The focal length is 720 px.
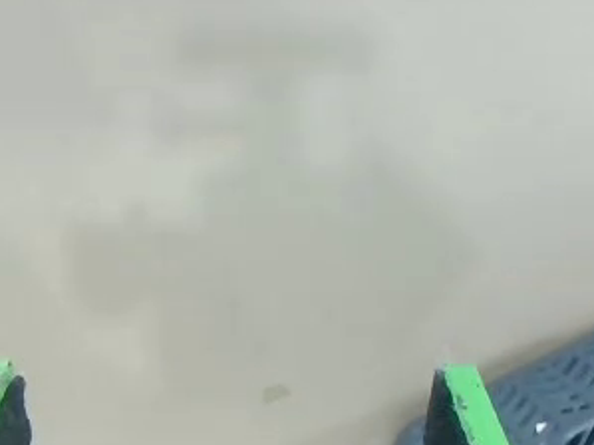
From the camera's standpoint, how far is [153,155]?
0.304 metres

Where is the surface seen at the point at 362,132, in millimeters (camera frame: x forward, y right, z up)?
(312, 28, 39)

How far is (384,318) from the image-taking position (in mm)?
325

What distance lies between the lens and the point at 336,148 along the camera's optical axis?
12.27 inches

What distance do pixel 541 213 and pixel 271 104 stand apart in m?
0.135

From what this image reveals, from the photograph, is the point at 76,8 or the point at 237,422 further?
the point at 237,422

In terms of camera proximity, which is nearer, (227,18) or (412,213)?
(227,18)

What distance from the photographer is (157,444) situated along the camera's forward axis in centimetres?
32.3

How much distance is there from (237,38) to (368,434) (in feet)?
0.623

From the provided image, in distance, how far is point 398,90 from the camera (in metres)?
0.311

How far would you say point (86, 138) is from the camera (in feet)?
0.985

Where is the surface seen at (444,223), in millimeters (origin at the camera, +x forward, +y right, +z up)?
(322, 66, -1)

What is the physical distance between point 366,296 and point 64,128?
0.497ft

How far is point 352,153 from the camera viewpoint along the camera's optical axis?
1.026 ft

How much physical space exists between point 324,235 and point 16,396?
204 mm

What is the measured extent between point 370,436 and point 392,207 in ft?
0.358

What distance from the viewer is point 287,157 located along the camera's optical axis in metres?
0.310

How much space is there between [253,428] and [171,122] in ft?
0.468

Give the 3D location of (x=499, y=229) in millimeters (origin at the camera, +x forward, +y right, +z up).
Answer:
(325, 93, -4)

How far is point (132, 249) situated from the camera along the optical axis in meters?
0.309

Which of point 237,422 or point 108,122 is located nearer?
point 108,122
